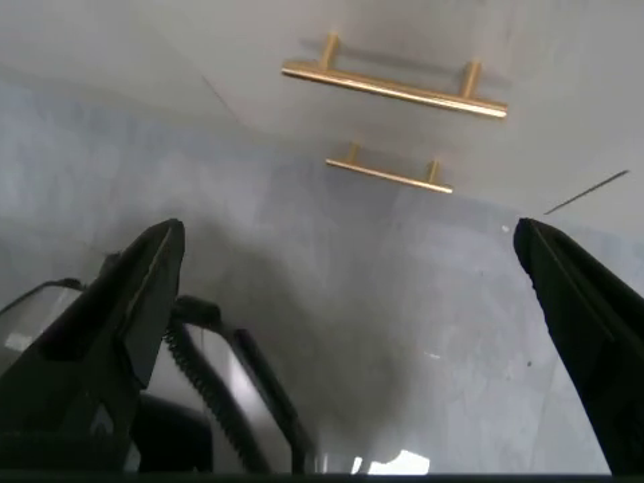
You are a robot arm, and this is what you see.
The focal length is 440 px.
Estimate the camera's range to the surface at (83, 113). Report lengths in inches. I'd estimate 30.3 in.
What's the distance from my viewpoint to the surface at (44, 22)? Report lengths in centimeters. 38.7 cm, roughly.
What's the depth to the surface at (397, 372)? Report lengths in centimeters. 68.1 cm.
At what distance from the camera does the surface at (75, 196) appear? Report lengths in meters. Roughly 0.775 m.
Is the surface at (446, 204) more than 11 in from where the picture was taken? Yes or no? Yes.
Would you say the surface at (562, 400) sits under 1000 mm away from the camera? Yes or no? Yes.
